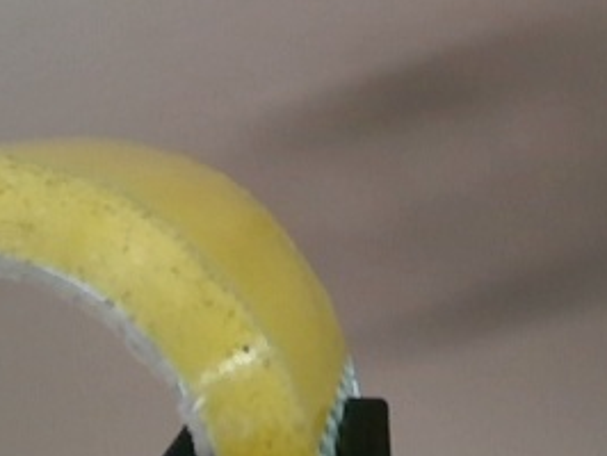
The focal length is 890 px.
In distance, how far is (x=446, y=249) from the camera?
1.192 feet

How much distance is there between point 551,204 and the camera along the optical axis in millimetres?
351

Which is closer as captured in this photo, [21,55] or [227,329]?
[227,329]

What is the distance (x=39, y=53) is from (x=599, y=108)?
0.729 ft

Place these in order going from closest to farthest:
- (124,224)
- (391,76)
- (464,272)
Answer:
1. (124,224)
2. (391,76)
3. (464,272)

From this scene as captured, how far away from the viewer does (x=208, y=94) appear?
1.153ft

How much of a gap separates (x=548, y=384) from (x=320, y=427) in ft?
0.861

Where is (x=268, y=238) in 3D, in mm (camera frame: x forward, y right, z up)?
(179, -7, -2)

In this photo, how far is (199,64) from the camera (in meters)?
0.347

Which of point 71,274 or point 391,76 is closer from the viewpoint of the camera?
point 71,274

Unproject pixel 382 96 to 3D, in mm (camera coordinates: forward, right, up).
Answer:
(344, 31, 52)

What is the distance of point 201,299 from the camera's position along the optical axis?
0.133 meters

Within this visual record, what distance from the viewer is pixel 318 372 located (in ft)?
0.493

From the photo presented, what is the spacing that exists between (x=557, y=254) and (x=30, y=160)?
268 millimetres

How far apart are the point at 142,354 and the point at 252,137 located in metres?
0.227

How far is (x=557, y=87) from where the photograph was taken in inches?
13.16

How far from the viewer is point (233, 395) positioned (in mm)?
134

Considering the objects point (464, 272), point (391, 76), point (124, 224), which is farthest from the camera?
point (464, 272)

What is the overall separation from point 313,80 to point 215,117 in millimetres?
43

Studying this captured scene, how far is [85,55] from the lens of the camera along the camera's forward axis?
351mm

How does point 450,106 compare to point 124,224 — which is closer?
point 124,224

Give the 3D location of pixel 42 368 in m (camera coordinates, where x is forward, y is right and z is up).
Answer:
(0.399, -0.113, -0.060)
